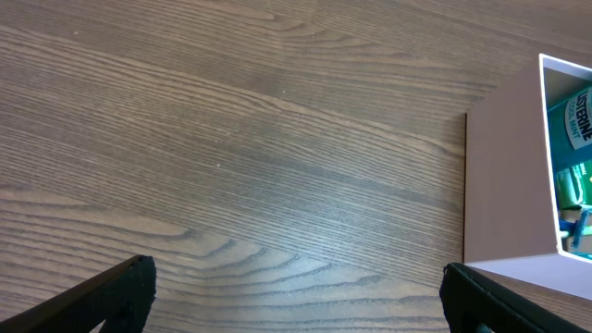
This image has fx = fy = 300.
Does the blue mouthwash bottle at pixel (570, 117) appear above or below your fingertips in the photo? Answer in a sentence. The blue mouthwash bottle at pixel (570, 117) appears above the fingertips in the photo.
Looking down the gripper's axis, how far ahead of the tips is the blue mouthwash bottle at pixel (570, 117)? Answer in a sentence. Measured along the approach axis, the fingertips are short of the blue mouthwash bottle at pixel (570, 117) by 0.204 m.
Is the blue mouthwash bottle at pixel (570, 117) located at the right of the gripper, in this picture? Yes.
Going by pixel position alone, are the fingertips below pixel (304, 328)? No.
